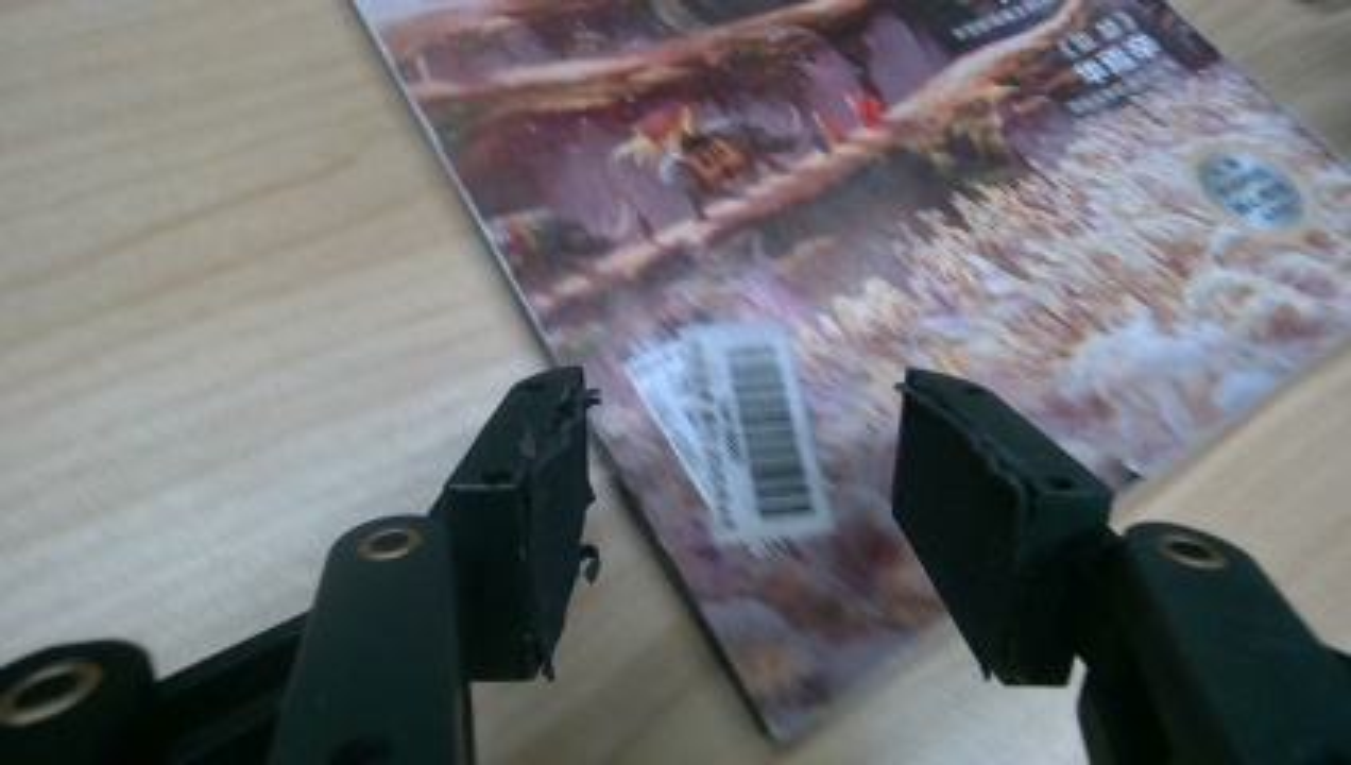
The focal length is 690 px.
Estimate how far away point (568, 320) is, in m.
0.132
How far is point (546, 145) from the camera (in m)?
0.151
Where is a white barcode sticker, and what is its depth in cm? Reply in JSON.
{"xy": [750, 431], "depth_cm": 12.6}
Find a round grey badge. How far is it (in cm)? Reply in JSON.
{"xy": [1253, 189], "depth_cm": 17.6}
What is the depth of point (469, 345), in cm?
12.7
